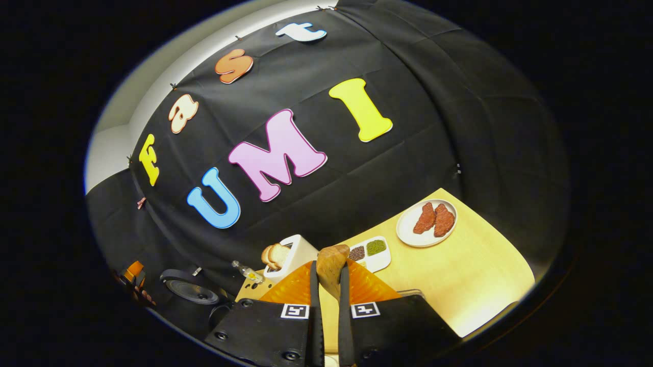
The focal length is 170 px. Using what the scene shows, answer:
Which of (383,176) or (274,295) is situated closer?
(274,295)

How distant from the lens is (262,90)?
1.794 ft

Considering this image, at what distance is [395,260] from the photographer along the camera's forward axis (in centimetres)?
41.1

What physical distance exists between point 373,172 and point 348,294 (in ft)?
2.093

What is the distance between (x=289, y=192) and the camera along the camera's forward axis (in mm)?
693

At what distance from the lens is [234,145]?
2.015ft

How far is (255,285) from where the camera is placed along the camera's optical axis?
0.667 m

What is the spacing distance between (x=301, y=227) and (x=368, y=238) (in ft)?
1.066

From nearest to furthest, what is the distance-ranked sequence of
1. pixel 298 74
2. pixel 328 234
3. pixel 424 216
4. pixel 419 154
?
1. pixel 424 216
2. pixel 298 74
3. pixel 419 154
4. pixel 328 234

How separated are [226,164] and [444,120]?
3.401ft

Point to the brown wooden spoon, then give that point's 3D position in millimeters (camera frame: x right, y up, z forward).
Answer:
[330, 265], at (2, -65, 109)

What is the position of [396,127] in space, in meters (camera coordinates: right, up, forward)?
(0.291, 0.292, 0.614)

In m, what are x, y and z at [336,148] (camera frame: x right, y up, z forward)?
(0.033, 0.180, 0.641)

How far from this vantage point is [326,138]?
628 millimetres

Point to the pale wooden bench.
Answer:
(474, 270)

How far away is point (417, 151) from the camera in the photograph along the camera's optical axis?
0.647 meters

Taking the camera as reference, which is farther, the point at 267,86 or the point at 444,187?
the point at 444,187

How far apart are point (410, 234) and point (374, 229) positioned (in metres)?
0.172

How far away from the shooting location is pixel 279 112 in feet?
1.906
